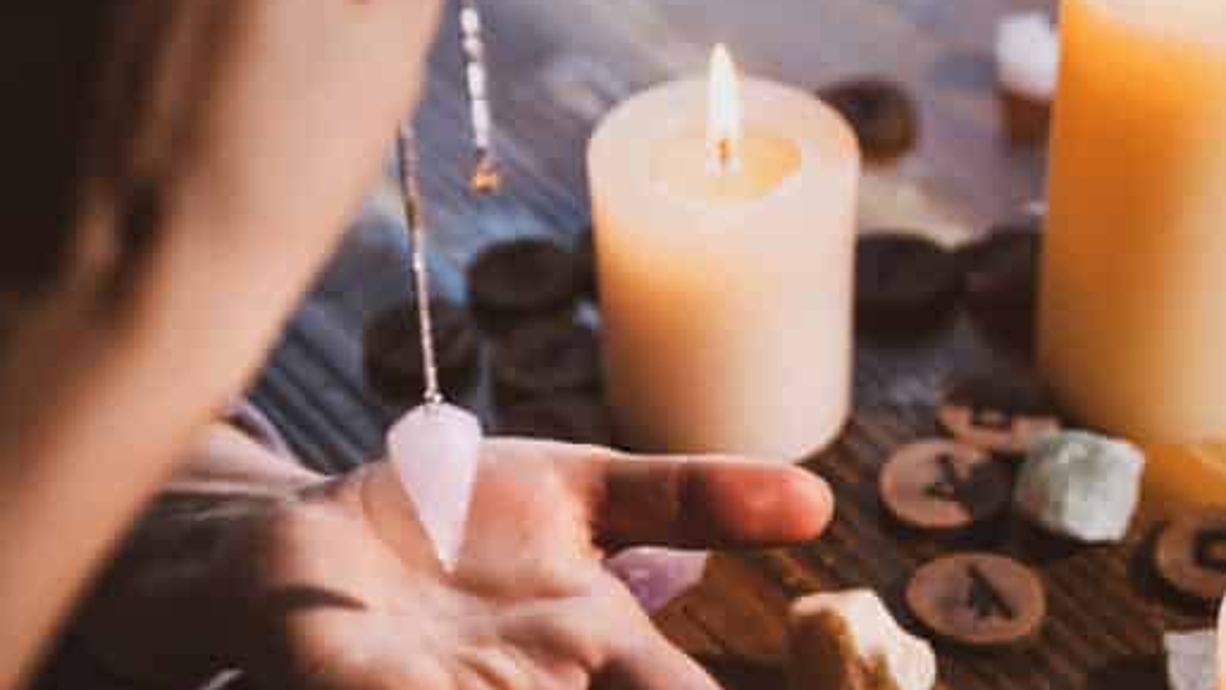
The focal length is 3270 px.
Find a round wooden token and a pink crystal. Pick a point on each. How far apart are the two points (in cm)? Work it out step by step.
Round wooden token: at (943, 485), depth ≈ 81.9 cm
Pink crystal: at (437, 471), depth ≈ 75.5 cm
Difference across the image ≈ 12.0 cm
Depth difference = 81.9 − 75.5 = 6.4 cm
Straight-line distance = √(difference across the image² + depth difference²) = √(12.0² + 6.4²) = 13.6 cm
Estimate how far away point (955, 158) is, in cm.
93.6
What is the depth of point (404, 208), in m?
0.921
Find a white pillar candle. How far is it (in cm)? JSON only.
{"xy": [1181, 161], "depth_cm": 79.0}
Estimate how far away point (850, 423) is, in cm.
84.9
